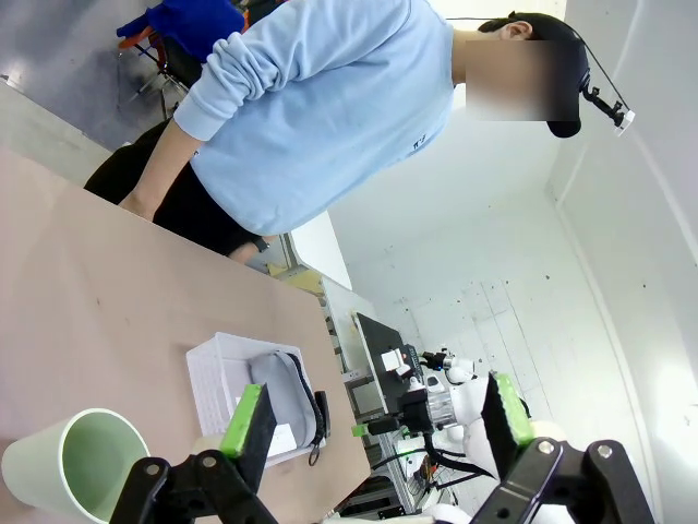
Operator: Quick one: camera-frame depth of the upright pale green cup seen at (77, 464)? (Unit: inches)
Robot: The depth is 10.9 inches.
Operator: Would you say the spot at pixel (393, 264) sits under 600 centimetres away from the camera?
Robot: yes
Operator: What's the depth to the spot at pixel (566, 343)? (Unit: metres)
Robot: 2.758 metres.
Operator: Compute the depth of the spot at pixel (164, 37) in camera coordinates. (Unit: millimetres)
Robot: About 1847 millimetres from the camera.
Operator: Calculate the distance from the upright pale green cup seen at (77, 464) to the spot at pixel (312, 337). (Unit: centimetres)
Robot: Close to 80.5 centimetres.
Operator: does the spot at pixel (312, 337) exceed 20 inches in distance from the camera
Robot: yes
